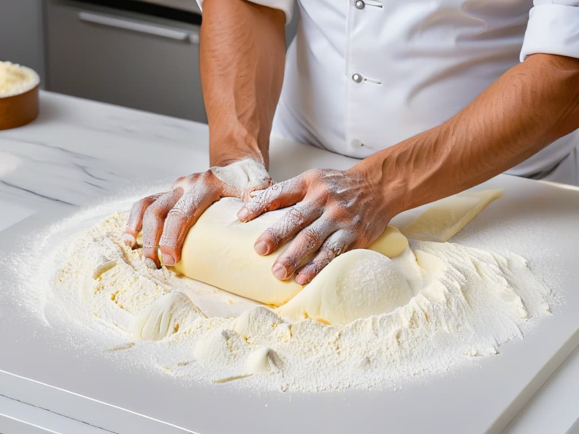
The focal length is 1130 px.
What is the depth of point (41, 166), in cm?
164.8
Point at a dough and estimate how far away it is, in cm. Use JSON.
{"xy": [238, 257], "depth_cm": 136.5}
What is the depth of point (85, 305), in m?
1.32
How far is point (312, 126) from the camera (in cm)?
175.4
